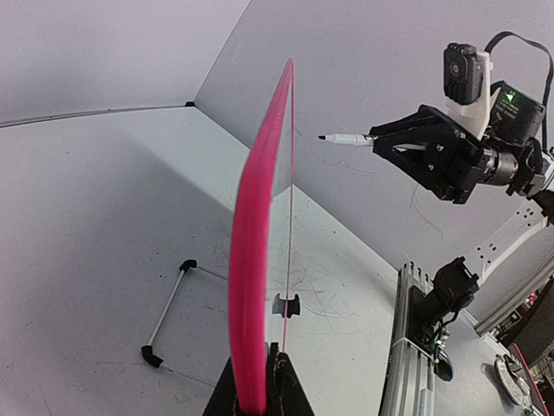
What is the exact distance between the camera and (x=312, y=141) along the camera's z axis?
797mm

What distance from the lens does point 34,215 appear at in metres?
0.31

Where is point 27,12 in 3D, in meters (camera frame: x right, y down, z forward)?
(-0.371, -0.294, 0.310)

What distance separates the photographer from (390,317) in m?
0.59

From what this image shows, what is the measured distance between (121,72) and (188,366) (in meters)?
0.58

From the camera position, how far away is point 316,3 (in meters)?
0.68

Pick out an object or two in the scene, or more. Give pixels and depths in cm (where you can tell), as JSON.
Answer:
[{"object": "whiteboard", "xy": [199, 322], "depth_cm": 34.6}, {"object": "marker", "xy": [348, 141]}]

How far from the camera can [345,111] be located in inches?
29.29

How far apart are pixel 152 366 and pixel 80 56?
0.53 m

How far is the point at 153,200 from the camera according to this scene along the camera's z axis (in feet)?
1.50

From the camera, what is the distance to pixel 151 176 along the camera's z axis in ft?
1.64

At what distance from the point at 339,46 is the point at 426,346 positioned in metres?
0.69

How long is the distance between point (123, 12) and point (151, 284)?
490 mm

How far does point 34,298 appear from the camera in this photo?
0.795 feet

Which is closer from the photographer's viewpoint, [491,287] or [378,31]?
[378,31]

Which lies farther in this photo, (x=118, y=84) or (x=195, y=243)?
(x=118, y=84)

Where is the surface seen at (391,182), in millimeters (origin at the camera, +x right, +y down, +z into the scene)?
(282, -62, 748)

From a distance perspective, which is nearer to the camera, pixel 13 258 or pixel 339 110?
pixel 13 258
